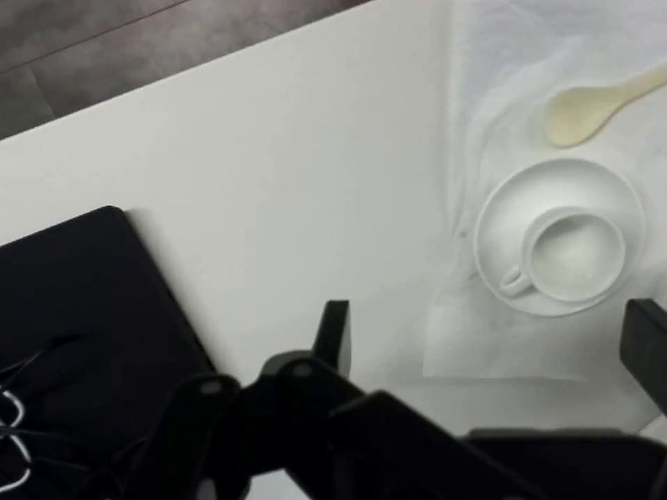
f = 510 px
From the lens, the cup seen at <570, 266> is about 14.5 inches away.
Measured from the camera, the white napkin seen at <536, 47> is 13.0 inches away.
Edge to edge, the cup seen at <570, 266> spans 2.5 inches.
